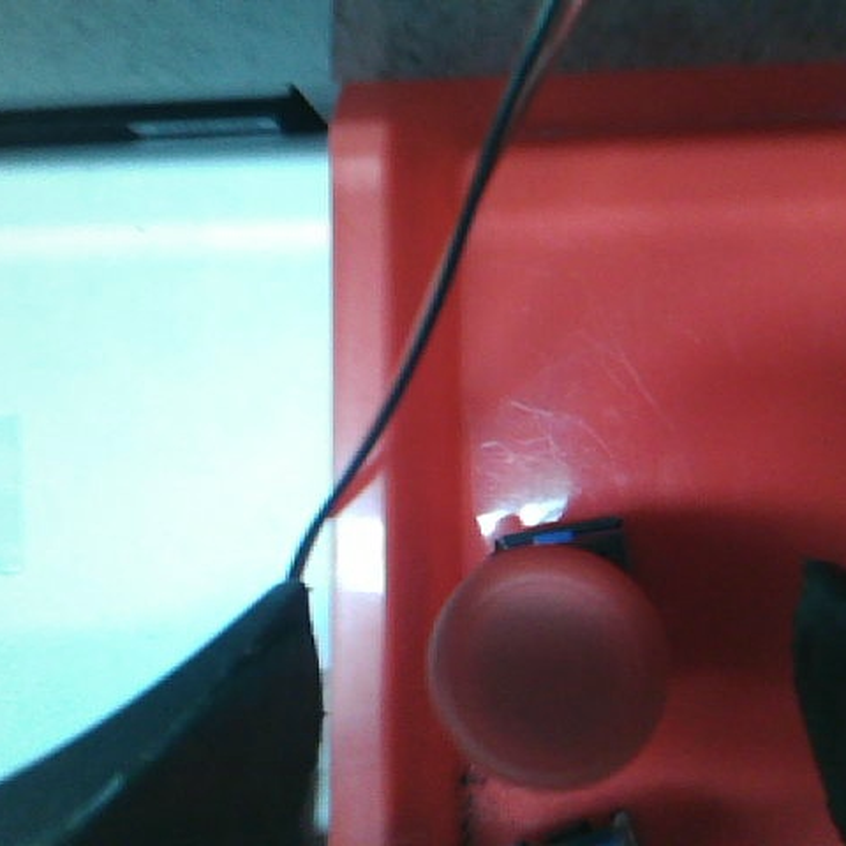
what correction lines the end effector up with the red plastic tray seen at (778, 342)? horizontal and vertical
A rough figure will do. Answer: Approximately 2 inches to the right and 0 inches up.
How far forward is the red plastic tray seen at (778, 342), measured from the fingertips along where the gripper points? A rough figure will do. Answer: 4 inches in the pointing direction.
